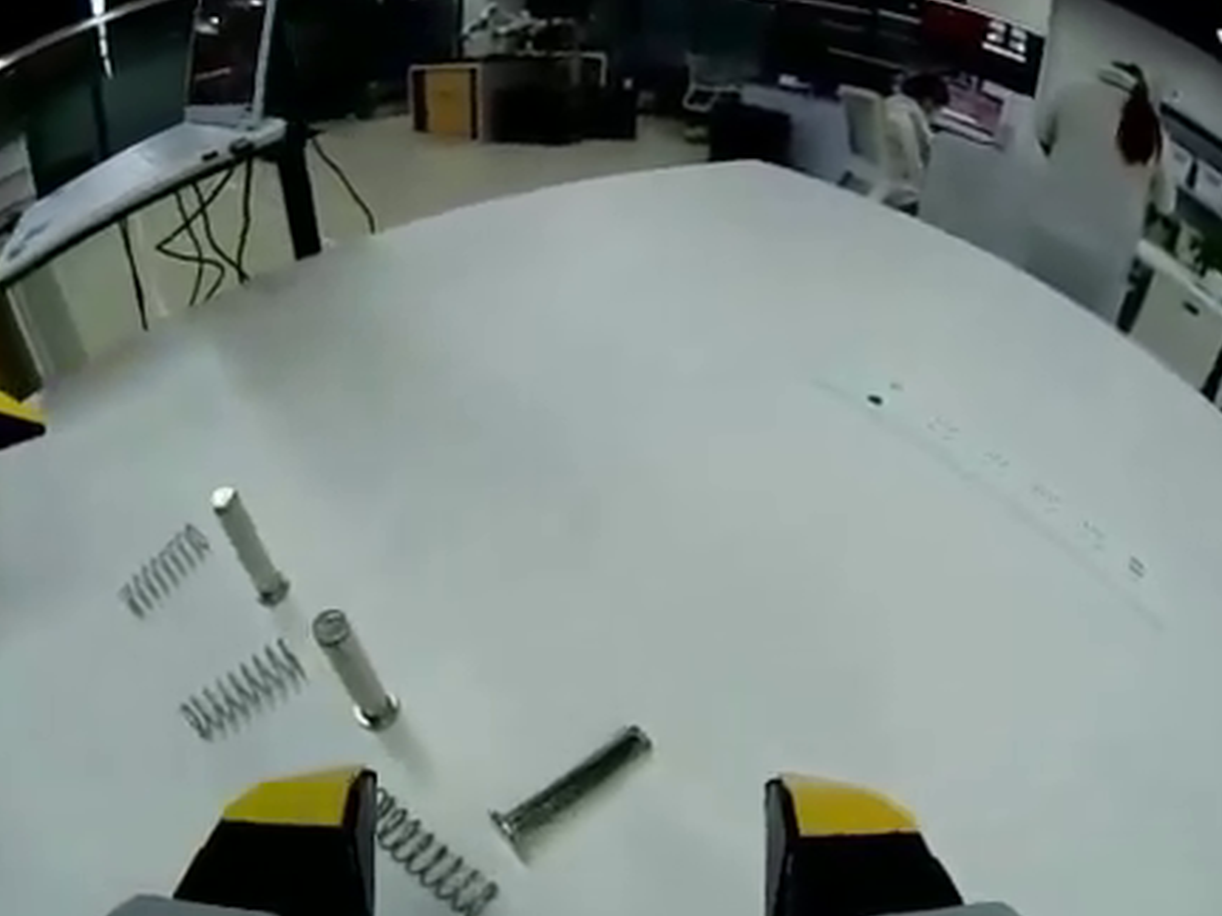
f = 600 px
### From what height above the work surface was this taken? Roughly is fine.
20 cm.

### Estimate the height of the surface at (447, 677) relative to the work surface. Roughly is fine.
0 cm.

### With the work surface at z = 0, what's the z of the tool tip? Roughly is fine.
7 cm.

